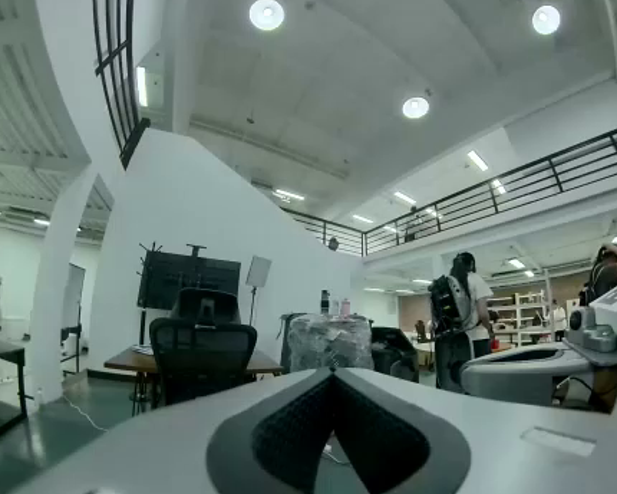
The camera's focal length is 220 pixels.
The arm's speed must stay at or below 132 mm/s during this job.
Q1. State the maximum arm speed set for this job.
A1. The maximum arm speed is 132 mm/s.

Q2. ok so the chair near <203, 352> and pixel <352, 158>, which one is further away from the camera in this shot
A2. pixel <352, 158>

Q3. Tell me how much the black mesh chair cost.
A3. I can't tell the chair's price from the photo.

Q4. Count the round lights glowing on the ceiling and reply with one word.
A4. Three

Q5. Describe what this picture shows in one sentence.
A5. A gripper with dark, textured fingers points into a large white-walled workspace with a black mesh chair, a desk, a dark screen, a plastic-wrapped object, shelves and a person wearing a backpack, below a railed upper level.

